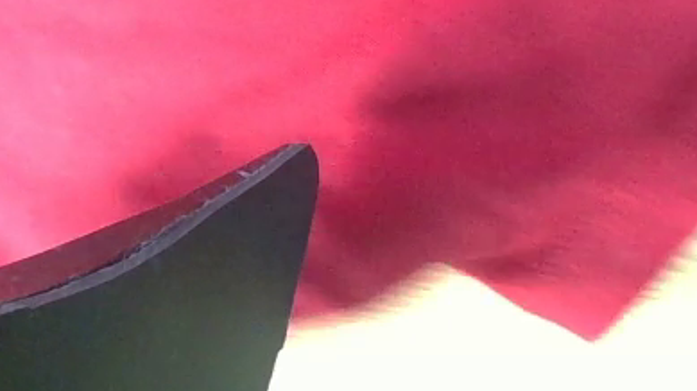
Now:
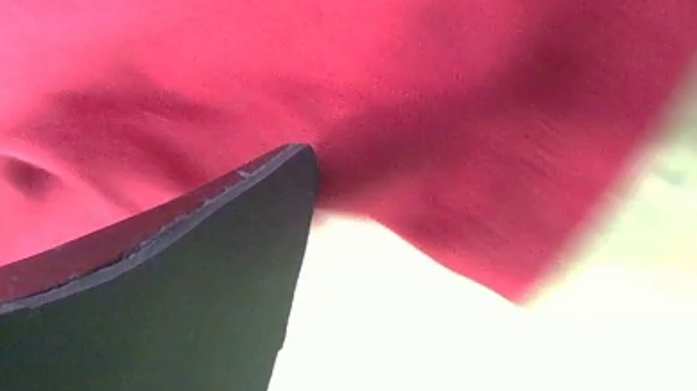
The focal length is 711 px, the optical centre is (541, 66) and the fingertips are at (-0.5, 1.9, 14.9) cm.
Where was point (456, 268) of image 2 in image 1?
[538, 312]
